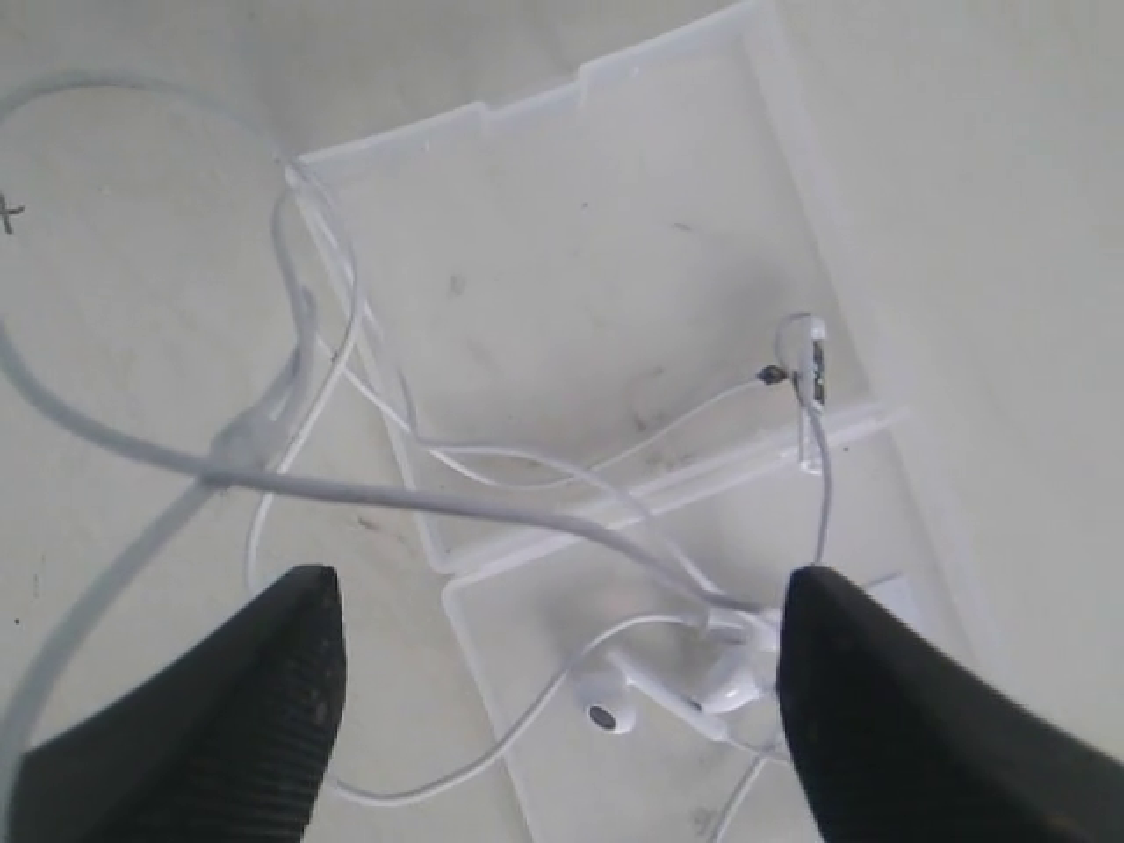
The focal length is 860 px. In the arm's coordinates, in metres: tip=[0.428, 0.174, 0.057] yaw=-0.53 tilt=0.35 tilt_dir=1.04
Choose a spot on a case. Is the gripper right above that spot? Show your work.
Case: pixel (598, 230)
Spot straight below the gripper: (559, 528)
Gap right in the image ~ 0.008 m
Gap up in the image ~ 0.071 m
Image right, in the arm's axes = (cos(yaw), sin(yaw)) = (cos(-0.53), sin(-0.53)) = (0.863, -0.506)
Image up, in the arm's axes = (-sin(yaw), cos(yaw)) = (0.506, 0.863)
Move = gap right * image right + gap up * image up = 0.008 * (0.863, -0.506) + 0.071 * (0.506, 0.863) = (0.043, 0.057) m
Target = tip + move = (0.428, 0.174) + (0.043, 0.057) = (0.471, 0.231) m
Length of the move = sqrt(0.043**2 + 0.057**2) = 0.071 m
Lined up (within 0.02 m)? 0.071 >= 0.02, so no
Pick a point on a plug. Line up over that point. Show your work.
Plug: pixel (810, 352)
Spot straight below the gripper: (559, 528)
Gap right in the image ~ 0.060 m
Gap up in the image ~ 0.042 m
Image right, in the arm's axes = (cos(yaw), sin(yaw)) = (cos(-0.53), sin(-0.53)) = (0.863, -0.506)
Image up, in the arm's axes = (-sin(yaw), cos(yaw)) = (0.506, 0.863)
Move = gap right * image right + gap up * image up = 0.060 * (0.863, -0.506) + 0.042 * (0.506, 0.863) = (0.073, 0.006) m
Target = tip + move = (0.428, 0.174) + (0.073, 0.006) = (0.501, 0.180) m
Length of the move = sqrt(0.073**2 + 0.006**2) = 0.073 m
Lined up before moving (within 0.02 m)? 0.073 >= 0.02, so no
